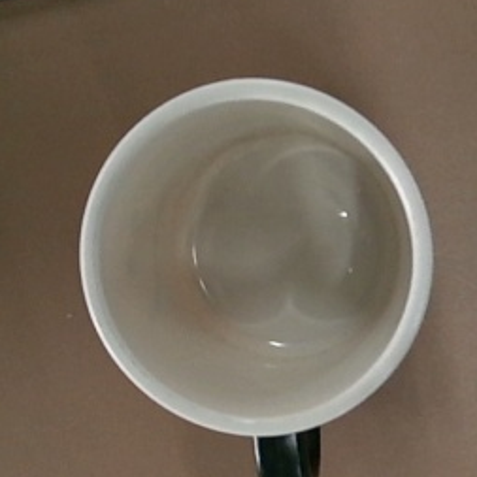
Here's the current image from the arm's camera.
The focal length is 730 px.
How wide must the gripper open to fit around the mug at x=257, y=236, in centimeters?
9.9 cm
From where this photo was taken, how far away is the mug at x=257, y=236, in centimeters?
28.4 cm
